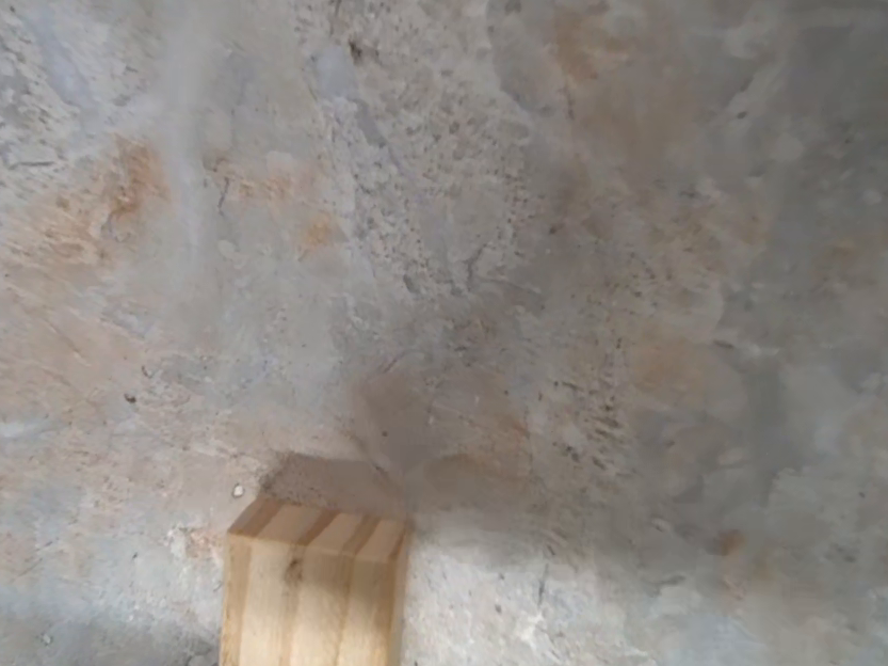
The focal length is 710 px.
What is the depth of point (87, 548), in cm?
14.1
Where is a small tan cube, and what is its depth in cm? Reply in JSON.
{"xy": [313, 613], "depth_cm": 11.9}
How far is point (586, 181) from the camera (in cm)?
11.5
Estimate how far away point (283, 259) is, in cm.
12.5
